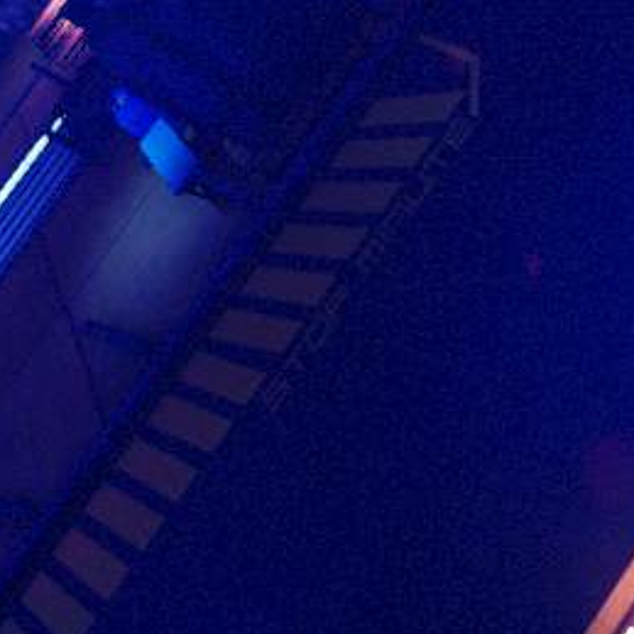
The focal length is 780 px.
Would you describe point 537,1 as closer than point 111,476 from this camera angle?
Yes

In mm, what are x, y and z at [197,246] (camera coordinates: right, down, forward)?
(-1772, -1210, 13142)

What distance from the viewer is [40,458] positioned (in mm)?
14088

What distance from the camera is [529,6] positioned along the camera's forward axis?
9391 mm

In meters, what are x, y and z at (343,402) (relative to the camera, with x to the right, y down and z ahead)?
(0.38, 0.91, 9.37)

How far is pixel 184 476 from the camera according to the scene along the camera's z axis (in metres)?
11.2

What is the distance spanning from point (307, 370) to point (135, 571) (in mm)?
3342

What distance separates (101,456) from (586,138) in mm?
8543

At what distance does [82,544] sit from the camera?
40.9 ft

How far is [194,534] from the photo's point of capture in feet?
34.7

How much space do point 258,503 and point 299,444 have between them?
2.64 feet

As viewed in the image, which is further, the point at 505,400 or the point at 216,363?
the point at 216,363

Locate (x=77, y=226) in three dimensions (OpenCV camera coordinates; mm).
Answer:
(-4640, -1993, 17340)

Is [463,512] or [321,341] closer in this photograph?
[463,512]

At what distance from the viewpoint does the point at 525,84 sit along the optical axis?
29.3 feet

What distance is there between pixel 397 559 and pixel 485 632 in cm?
124

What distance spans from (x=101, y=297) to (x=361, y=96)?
241 inches

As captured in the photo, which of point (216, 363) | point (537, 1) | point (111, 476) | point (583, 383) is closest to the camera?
point (583, 383)

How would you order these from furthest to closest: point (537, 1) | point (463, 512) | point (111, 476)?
point (111, 476) > point (537, 1) > point (463, 512)

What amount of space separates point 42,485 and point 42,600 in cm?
169

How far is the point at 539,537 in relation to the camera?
22.3 feet

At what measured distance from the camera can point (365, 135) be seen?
438 inches

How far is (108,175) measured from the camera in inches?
681
